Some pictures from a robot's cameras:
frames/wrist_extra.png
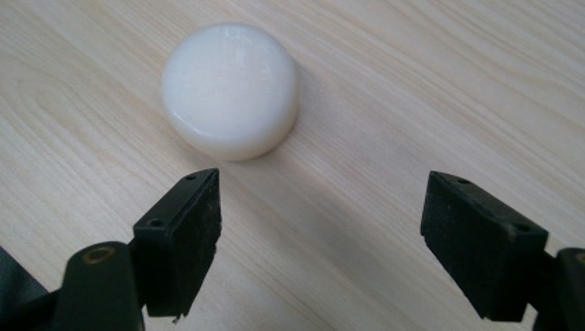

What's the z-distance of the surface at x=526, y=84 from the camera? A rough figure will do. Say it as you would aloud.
Seventeen centimetres
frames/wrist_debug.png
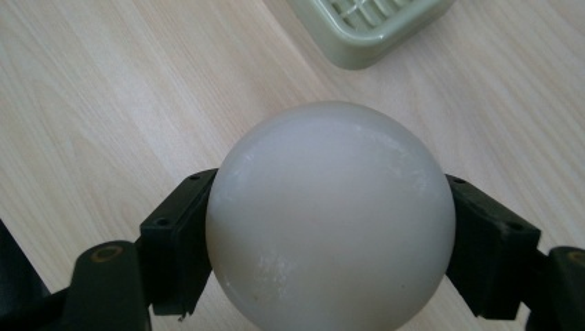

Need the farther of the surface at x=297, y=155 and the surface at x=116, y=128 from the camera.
The surface at x=116, y=128
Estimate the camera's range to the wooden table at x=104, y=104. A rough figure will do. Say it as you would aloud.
Eighteen centimetres
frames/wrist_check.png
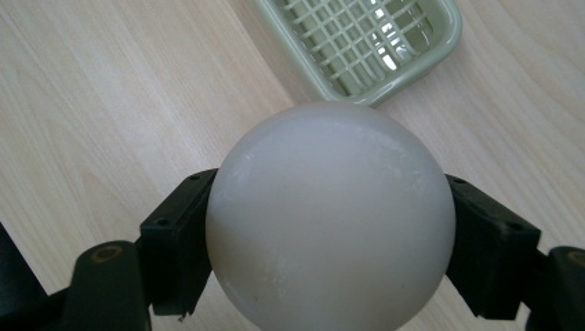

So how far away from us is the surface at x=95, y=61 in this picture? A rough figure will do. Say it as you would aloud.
Twenty centimetres
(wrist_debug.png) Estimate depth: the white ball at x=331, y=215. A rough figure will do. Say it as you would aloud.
Seven centimetres
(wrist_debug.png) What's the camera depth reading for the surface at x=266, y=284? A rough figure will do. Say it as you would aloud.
Seven centimetres
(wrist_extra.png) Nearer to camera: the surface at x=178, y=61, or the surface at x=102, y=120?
The surface at x=178, y=61
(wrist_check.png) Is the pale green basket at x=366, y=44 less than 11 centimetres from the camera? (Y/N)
N
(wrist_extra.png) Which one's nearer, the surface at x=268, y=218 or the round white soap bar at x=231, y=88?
The round white soap bar at x=231, y=88
